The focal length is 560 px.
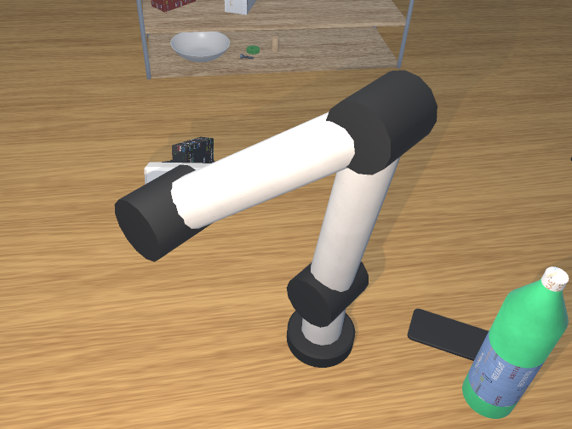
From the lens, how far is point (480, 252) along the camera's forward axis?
1199mm

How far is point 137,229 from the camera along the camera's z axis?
712mm

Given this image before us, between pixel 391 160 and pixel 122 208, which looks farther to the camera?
pixel 122 208

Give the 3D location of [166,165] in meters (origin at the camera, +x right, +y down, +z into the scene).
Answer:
(-0.190, -0.078, 0.887)

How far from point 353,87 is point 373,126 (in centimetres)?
111.2

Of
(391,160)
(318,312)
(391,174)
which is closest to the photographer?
(391,160)

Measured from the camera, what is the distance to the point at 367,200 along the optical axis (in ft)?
2.35

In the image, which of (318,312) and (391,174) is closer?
(391,174)

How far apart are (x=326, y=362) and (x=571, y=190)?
2.679 feet

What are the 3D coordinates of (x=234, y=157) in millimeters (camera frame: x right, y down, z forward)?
(-64, -70, 692)

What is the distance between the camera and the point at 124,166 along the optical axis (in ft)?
4.44

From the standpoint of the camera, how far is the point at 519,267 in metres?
1.17

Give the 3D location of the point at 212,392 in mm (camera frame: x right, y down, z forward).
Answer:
(-123, 297, 932)

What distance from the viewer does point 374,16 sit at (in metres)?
1.70

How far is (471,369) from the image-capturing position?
0.92 meters

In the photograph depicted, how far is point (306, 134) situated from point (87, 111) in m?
1.04

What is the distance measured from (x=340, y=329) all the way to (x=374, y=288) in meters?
0.17

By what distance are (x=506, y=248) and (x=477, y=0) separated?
1.40 m

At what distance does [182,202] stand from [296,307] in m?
0.31

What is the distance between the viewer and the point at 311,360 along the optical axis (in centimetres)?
96.1

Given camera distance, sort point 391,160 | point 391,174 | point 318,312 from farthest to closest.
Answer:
point 318,312
point 391,174
point 391,160

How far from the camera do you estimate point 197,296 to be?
1.08m
